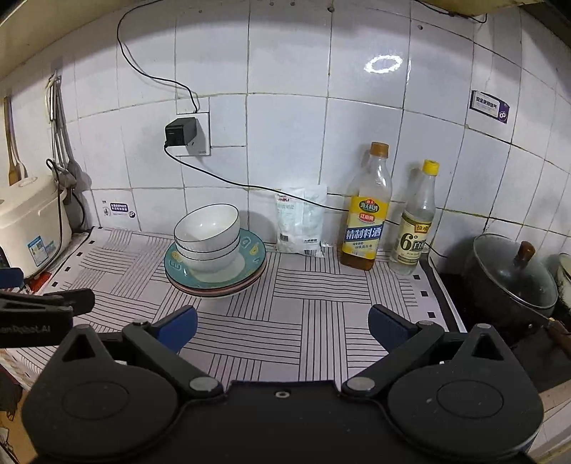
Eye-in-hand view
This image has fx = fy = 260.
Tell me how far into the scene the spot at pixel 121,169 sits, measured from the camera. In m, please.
Around 0.546 metres.

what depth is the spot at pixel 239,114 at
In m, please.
About 0.464 metres from the camera.

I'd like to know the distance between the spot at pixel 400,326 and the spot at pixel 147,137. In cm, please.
Approximately 59.6 centimetres.

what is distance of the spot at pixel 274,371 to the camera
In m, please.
Roughly 0.349 metres from the viewpoint.

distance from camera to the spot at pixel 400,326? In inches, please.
Estimated at 3.8 inches.

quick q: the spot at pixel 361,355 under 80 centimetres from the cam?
Yes

